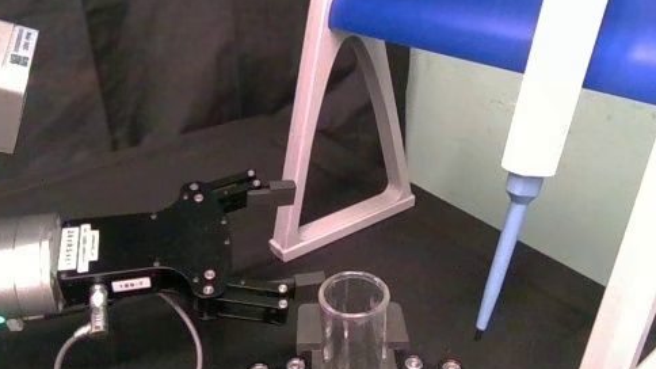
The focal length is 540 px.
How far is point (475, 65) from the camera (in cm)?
89.0
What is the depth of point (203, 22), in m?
0.741
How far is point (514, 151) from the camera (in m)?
0.272
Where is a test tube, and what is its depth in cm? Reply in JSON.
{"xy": [354, 296], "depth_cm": 14.4}
